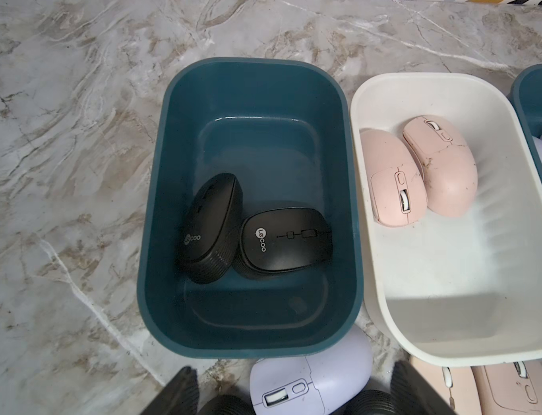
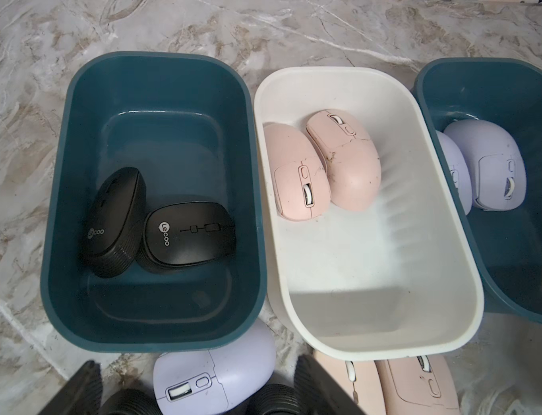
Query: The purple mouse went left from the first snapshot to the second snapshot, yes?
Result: yes
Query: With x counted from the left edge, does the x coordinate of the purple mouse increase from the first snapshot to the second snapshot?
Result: no
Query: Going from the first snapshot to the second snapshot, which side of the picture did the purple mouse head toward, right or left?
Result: left
